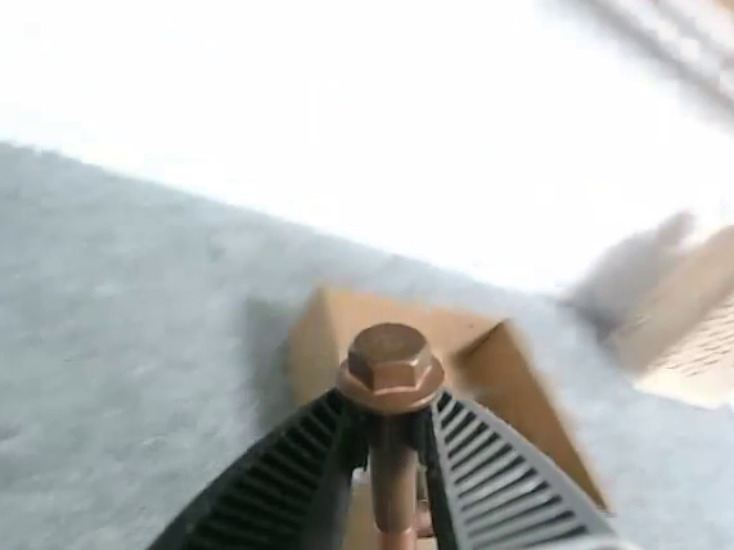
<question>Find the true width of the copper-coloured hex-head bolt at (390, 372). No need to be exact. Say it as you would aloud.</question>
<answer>Two centimetres.</answer>
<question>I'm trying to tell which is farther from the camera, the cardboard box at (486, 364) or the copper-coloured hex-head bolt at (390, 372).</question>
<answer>The cardboard box.</answer>
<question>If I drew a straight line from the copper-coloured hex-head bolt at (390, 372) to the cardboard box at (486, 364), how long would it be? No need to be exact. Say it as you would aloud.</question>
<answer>Thirty-three centimetres.</answer>
